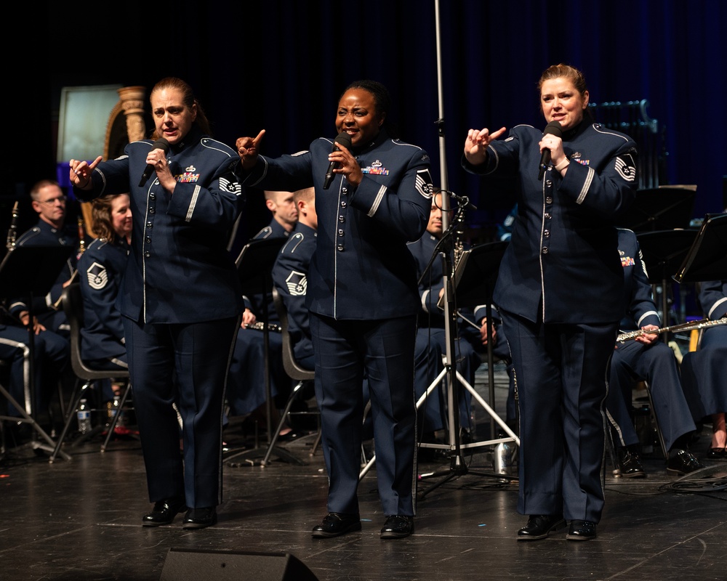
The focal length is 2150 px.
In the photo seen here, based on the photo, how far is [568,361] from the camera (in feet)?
24.0

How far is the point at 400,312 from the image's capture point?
24.5 feet

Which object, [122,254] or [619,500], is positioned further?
[122,254]

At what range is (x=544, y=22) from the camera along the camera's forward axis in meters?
22.3

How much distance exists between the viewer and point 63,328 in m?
13.6

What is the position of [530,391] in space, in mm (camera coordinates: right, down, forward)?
(571, 347, 7355)

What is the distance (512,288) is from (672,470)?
250cm

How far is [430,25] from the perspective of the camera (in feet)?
75.5

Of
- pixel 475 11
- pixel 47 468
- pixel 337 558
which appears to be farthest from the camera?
pixel 475 11

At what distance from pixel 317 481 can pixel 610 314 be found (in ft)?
9.76

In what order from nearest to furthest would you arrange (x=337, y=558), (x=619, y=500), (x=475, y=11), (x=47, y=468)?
(x=337, y=558) < (x=619, y=500) < (x=47, y=468) < (x=475, y=11)

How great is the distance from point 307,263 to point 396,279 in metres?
3.55

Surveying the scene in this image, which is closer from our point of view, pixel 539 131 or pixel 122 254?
pixel 539 131

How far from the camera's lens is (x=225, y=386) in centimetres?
816

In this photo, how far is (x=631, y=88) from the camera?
22.2m

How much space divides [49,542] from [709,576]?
2662 mm

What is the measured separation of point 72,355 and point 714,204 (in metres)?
11.4

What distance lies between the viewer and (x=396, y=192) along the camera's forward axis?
743 centimetres

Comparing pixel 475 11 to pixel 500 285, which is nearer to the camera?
pixel 500 285

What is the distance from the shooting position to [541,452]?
24.2 feet

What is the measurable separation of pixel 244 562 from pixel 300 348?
594 centimetres

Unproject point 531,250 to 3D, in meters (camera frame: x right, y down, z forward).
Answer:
(0.57, -0.13, 7.32)

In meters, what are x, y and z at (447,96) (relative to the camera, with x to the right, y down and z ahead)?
(0.90, -2.07, 22.94)
